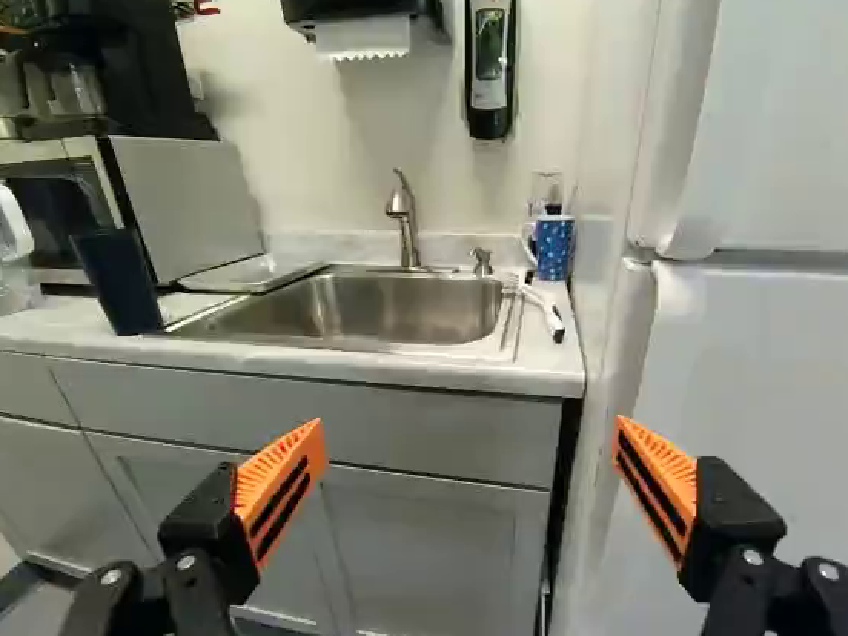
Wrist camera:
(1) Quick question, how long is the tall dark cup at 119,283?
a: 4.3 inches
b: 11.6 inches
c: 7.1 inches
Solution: c: 7.1 inches
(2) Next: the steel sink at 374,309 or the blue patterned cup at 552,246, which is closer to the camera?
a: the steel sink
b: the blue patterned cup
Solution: b: the blue patterned cup
